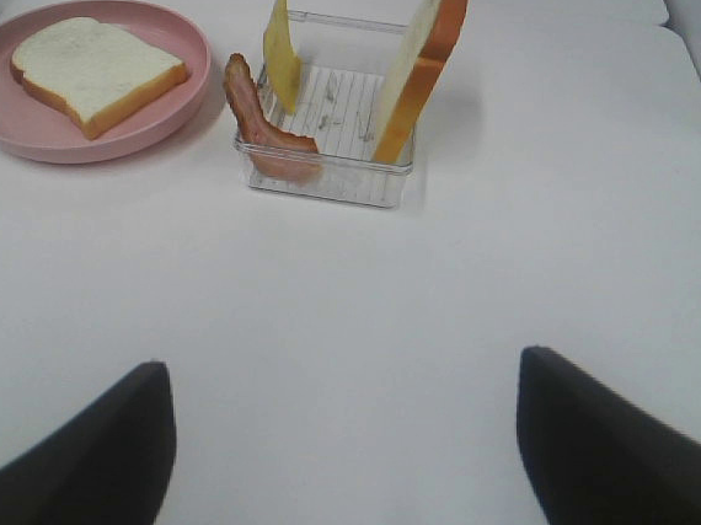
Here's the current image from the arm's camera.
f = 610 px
**Which is the closer of the two, pixel <10, 138> or pixel <695, 54>?**
pixel <10, 138>

**Which is the closer of the two, pixel <92, 10> or pixel <129, 325>?**
pixel <129, 325>

**Which is the closer of the two, pixel <555, 486> or pixel <39, 113>?**
pixel <555, 486>

**Work out how far pixel <594, 486> is from the camera's viewpoint. In cm, please. Round it.**
9 centimeters

**What's the spatial distance between pixel <555, 486> and pixel <695, 54>? In cm, please. Round it.**
66 centimeters

